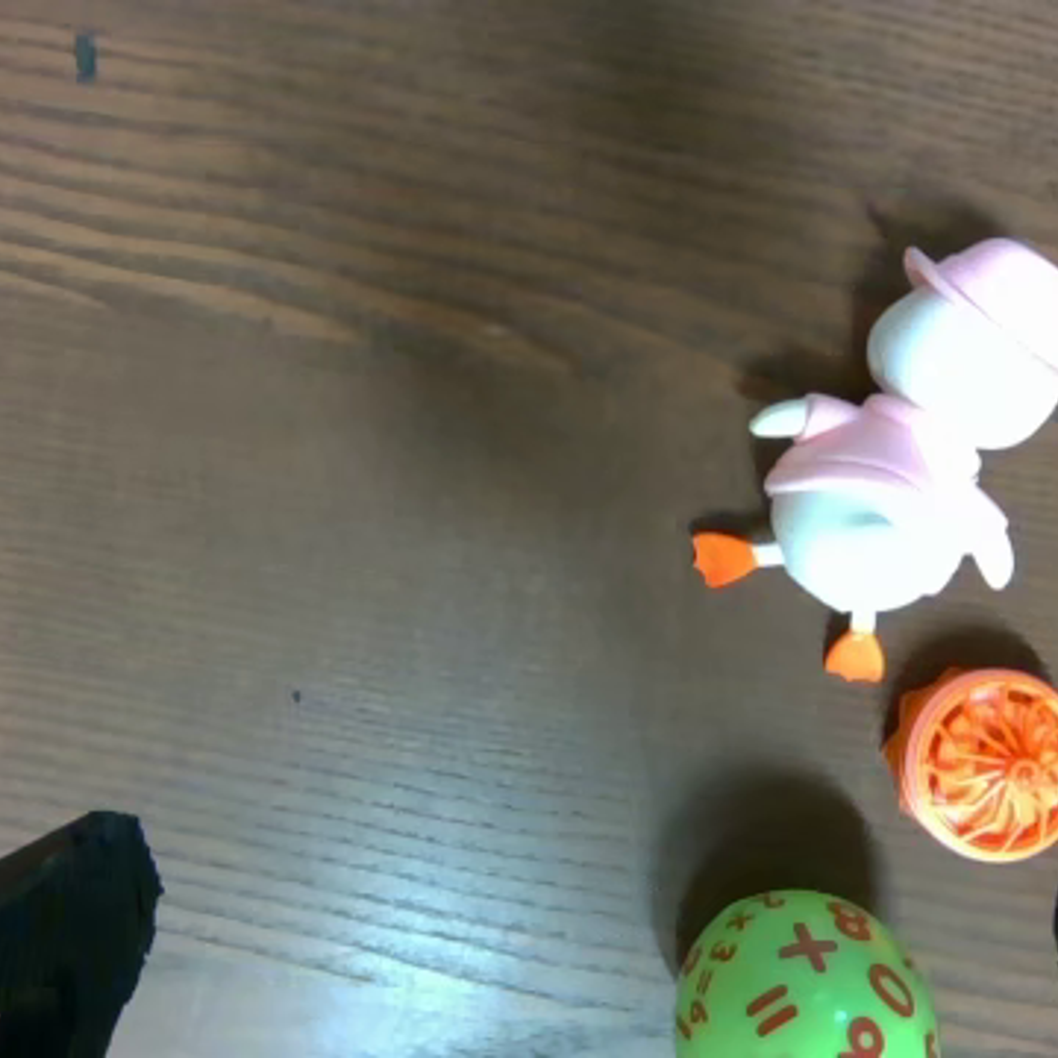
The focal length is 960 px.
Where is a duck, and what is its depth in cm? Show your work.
Position in the image: (886, 512)
Edge pixels: (814, 595), (1049, 261)
Apparent size = sqrt((1049 - 814)**2 + (595 - 261)**2) = 408 px
Physical size ~ 10.3 cm
Depth = focal length * physical size / apparent size = 960 * 10.3 / 408 = 24.2 cm
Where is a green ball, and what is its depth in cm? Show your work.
Position in the image: (800, 980)
Edge pixels: (683, 974), (918, 974)
Apparent size = 918 - 683 = 235 px
Physical size ~ 5.7 cm
Depth = focal length * physical size / apparent size = 960 * 5.7 / 235 = 23.3 cm
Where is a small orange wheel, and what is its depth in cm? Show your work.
Position in the image: (988, 750)
Edge pixels: (987, 671), (987, 859)
Apparent size = 859 - 671 = 188 px
Physical size ~ 5.1 cm
Depth = focal length * physical size / apparent size = 960 * 5.1 / 188 = 26.0 cm
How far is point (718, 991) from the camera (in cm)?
22.8
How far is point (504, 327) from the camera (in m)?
0.281
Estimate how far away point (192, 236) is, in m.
0.277
